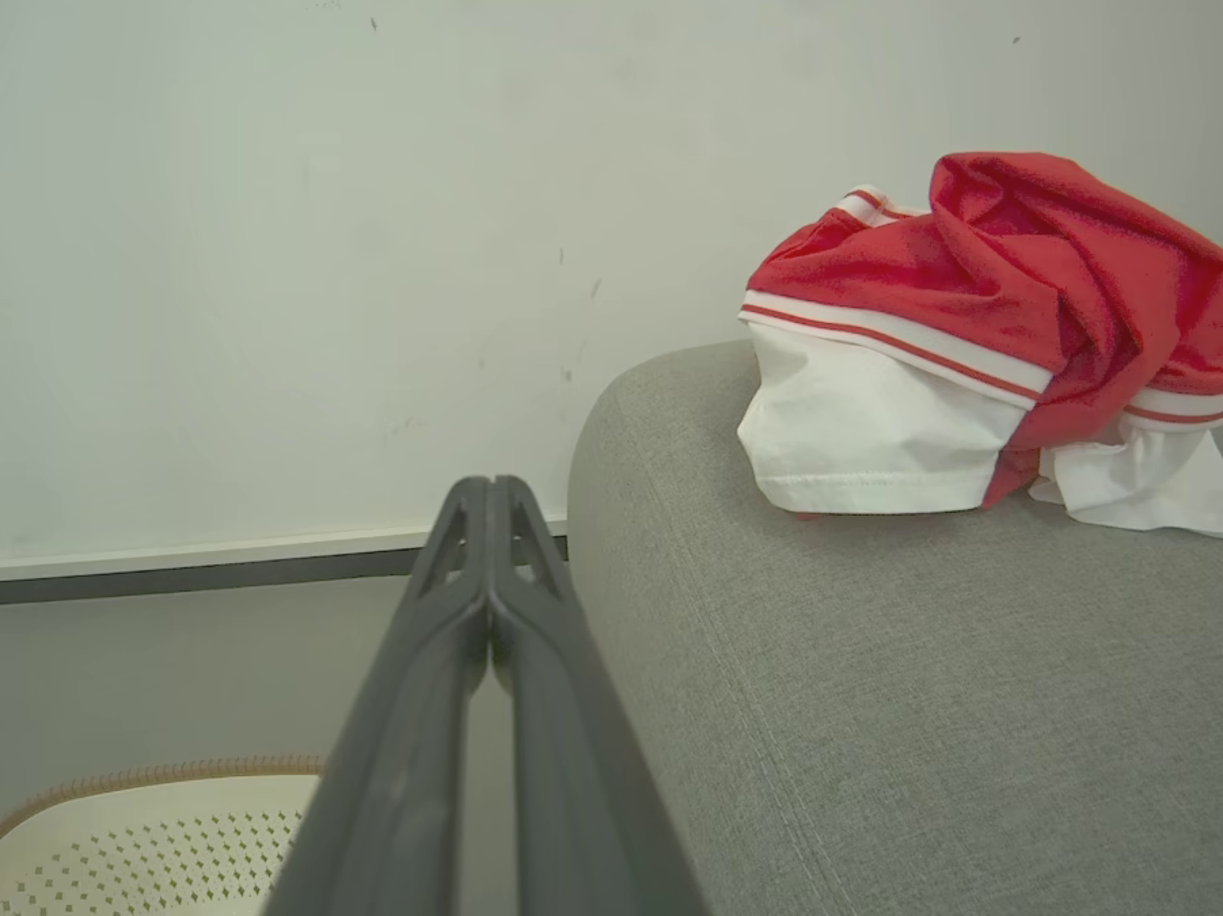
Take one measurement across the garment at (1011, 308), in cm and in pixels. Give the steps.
Physical span ≈ 15.4 cm
Edges: (998, 498), (1022, 153)
Span in the image = √((1022 - 998)² + (498 - 153)²) = 346 px
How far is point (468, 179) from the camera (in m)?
0.60
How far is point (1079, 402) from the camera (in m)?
0.26
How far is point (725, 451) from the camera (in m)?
0.40
